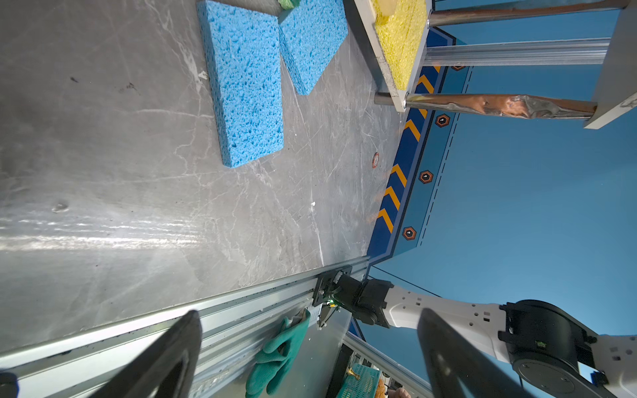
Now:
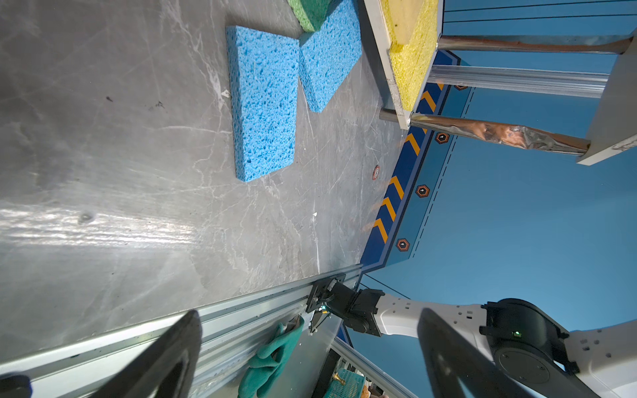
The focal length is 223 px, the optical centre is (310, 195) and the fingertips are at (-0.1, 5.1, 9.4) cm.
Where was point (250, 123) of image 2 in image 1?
[232, 105]
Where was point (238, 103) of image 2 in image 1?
[217, 84]
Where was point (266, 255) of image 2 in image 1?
[264, 247]
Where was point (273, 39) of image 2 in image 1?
[248, 15]
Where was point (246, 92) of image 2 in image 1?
[223, 71]
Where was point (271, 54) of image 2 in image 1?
[247, 32]
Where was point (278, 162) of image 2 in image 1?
[267, 147]
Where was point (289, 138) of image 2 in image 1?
[276, 121]
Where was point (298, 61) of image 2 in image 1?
[278, 39]
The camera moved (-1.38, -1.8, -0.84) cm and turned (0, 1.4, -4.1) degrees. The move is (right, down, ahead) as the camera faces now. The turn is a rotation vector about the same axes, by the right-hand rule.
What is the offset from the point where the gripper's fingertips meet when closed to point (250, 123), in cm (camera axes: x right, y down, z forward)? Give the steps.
Same point in image 1: (232, 105)
Lens distortion: small
Corrected for the turn = (232, 105) rotated by (0, -1.4, 4.1) degrees = (233, 99)
Parallax in y = 99 - 123 = -24 px
Pixels from centre = 99 - 195 = -96 px
Depth = (focal length * move down - pixels from centre * move ahead) / parallax = (223 * (-1.8) - (-96) * (-0.84)) / (-24) = (-401.4 - 80.64) / (-24) = -482.04 / (-24) = 20.1 cm
Right of the camera ≈ -5.3 cm
Down from the camera ≈ -6.1 cm
From the fingertips = (right, down, depth) - fingertips = (-5.3, -6.1, 20.1) - (-0.1, 5.1, 9.4) = (-5.2, -11.2, 10.7) cm
Is that point where the fingertips would close? no
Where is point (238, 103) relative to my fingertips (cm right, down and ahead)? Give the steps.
Same point in image 1: (217, 84)
Lens distortion: small
Corrected for the turn = (217, 84) rotated by (0, -1.4, 4.1) degrees = (219, 76)
Parallax in y = 76 - 103 = -27 px
Pixels from centre = 76 - 195 = -119 px
Depth = (focal length * move down - pixels from centre * move ahead) / parallax = (223 * (-1.8) - (-119) * (-0.84)) / (-27) = (-401.4 - 99.96) / (-27) = -501.36 / (-27) = 18.6 cm
Right of the camera ≈ -6.0 cm
Down from the camera ≈ -7.1 cm
From the fingertips = (right, down, depth) - fingertips = (-6.0, -7.1, 18.6) - (-0.1, 5.1, 9.4) = (-5.9, -12.2, 9.2) cm
Is that point where the fingertips would close? no
